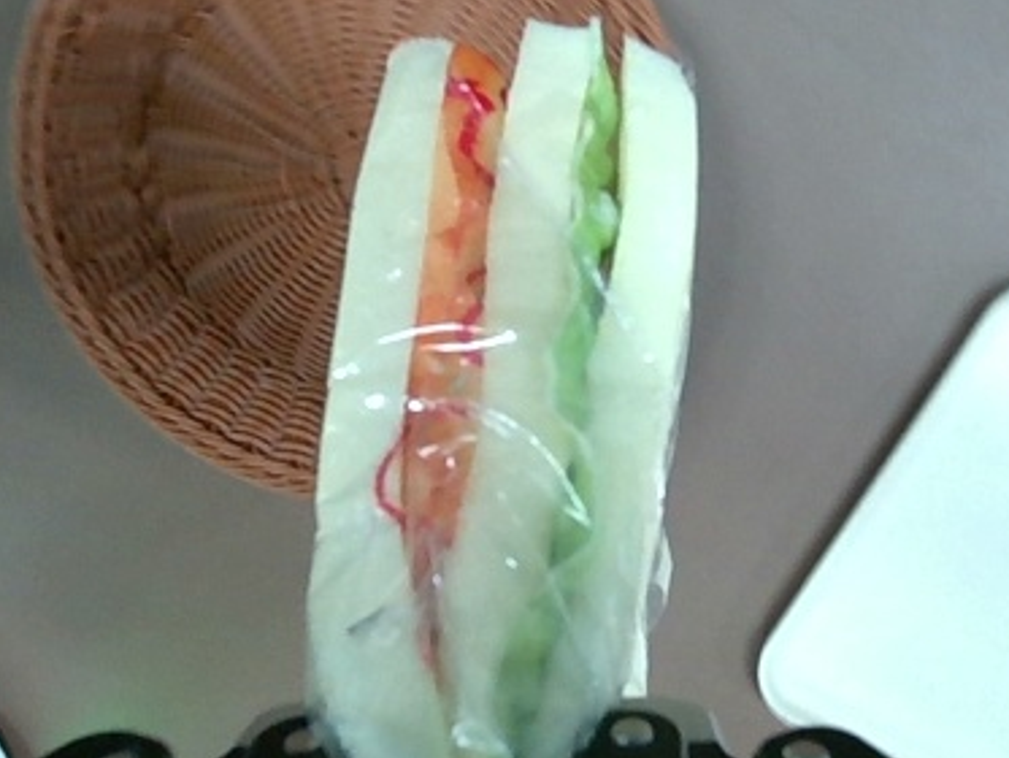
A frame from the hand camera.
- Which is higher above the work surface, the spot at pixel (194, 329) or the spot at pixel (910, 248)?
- the spot at pixel (194, 329)
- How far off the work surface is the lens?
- 49.0 centimeters
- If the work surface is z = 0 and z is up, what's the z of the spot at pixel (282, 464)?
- 5.2 centimeters
